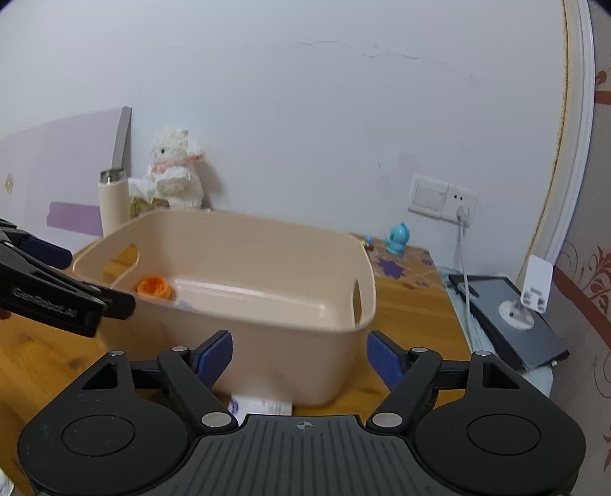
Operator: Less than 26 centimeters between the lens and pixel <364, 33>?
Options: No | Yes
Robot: No
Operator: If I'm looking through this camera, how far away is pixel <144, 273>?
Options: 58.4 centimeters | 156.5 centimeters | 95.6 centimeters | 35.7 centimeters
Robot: 35.7 centimeters
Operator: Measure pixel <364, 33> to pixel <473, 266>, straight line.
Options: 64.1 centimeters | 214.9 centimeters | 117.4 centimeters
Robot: 64.1 centimeters
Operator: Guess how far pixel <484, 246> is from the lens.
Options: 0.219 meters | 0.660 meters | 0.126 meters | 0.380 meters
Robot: 0.660 meters
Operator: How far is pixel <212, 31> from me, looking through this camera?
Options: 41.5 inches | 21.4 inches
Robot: 21.4 inches
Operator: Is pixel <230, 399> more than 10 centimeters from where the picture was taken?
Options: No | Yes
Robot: Yes
